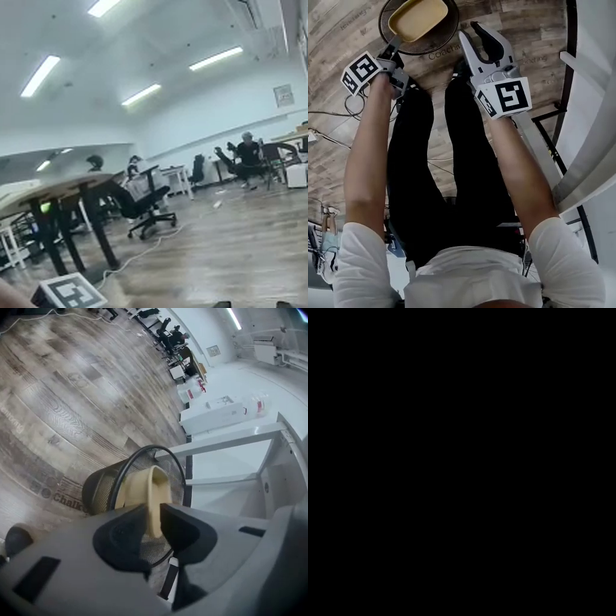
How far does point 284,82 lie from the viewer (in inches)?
179.47

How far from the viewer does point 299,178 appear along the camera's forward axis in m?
1.984

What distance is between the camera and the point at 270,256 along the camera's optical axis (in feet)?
2.646

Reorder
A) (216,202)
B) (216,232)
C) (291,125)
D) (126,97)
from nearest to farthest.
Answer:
(216,232) → (216,202) → (291,125) → (126,97)

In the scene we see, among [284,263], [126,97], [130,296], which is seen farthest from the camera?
[126,97]

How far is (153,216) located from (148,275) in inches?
53.97

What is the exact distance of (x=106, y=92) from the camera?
6.175m

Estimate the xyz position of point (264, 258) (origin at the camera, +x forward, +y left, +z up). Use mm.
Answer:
(816, -529, -533)

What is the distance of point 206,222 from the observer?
1.969m

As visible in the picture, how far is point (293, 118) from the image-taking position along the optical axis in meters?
4.445

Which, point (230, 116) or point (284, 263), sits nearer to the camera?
point (284, 263)

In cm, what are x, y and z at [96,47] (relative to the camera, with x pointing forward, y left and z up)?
(439.1, 129.9, 216.3)

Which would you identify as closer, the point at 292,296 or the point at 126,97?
the point at 292,296

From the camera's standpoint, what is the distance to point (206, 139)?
19.294 feet

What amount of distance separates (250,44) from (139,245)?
188.65 inches

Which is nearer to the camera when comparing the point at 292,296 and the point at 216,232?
the point at 292,296

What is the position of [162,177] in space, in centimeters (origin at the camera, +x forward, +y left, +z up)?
(255.1, -9.8, -28.0)

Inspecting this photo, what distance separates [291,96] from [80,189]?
17.165ft

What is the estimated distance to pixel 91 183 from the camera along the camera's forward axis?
1.787m

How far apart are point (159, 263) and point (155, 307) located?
0.532m

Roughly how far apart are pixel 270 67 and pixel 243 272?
221.30 inches

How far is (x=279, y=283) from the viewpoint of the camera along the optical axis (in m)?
0.572

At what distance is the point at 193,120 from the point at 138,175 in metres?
4.014
